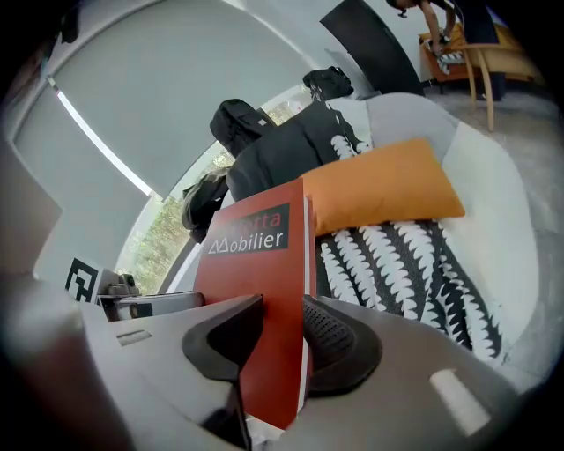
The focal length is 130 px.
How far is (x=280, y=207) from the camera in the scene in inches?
5.55

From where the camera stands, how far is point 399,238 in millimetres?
194

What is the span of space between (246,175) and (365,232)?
36.7 cm

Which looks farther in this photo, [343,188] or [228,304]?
[343,188]

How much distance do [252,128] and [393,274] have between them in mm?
737

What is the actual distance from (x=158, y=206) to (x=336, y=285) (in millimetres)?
1028

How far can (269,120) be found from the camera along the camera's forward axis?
66.4cm

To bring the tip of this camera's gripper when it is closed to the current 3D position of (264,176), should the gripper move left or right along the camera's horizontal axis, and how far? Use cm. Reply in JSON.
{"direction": "left", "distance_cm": 4.4}

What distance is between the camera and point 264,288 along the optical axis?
0.385 ft

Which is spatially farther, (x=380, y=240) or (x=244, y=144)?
(x=244, y=144)

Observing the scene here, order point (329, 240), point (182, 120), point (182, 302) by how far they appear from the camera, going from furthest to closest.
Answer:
point (182, 120) → point (329, 240) → point (182, 302)

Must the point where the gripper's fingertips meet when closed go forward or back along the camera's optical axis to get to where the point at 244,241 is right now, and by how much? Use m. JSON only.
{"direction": "forward", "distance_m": 0.037}

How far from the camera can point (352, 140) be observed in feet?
1.052

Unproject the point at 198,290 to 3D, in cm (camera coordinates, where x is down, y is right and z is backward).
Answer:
(8.0, -10.7, -14.9)

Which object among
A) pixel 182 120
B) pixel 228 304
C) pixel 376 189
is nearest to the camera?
pixel 228 304

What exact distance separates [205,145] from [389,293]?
93.8 cm

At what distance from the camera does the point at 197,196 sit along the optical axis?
527 mm

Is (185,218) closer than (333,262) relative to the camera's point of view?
No

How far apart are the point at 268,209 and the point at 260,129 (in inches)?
25.78

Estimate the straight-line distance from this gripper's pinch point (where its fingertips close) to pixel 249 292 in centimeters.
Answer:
3.0

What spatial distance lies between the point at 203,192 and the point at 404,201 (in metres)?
0.676

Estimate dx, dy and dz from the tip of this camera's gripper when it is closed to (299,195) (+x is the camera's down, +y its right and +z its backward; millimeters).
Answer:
(-89, 26, -33)

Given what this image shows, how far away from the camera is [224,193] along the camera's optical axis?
57.6 cm

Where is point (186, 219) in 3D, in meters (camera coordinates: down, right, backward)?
(-0.040, -0.422, -0.521)

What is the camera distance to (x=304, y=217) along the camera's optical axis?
12.9 centimetres

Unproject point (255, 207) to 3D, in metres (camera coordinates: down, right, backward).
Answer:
(-0.025, -0.031, -0.156)

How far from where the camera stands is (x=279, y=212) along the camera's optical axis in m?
0.139
